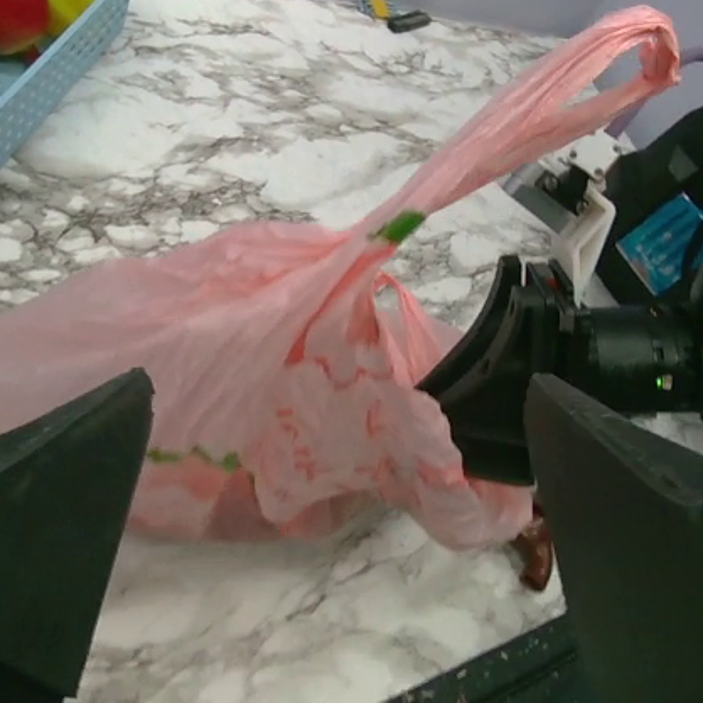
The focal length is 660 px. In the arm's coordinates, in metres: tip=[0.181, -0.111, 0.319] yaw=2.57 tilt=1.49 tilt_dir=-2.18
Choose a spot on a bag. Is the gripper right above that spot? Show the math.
Bag: at (295, 423)
Spot straight below the gripper: (137, 614)
Offset right in the image ≈ 0.040 m
Offset up in the image ≈ 0.064 m
Image right, in the arm's axes = (cos(yaw), sin(yaw)) = (cos(2.57), sin(2.57)) = (-0.841, 0.541)
Image up, in the arm's axes = (-sin(yaw), cos(yaw)) = (-0.541, -0.841)
Move = offset right * image right + offset up * image up = 0.040 * (-0.841, 0.541) + 0.064 * (-0.541, -0.841) = (-0.068, -0.032) m
Target = tip + move = (0.181, -0.111) + (-0.068, -0.032) = (0.113, -0.143) m
Length of the move = sqrt((-0.068)^2 + (-0.032)^2) = 0.075 m
Lined up (within 0.02 m)? 0.075 >= 0.02, so no
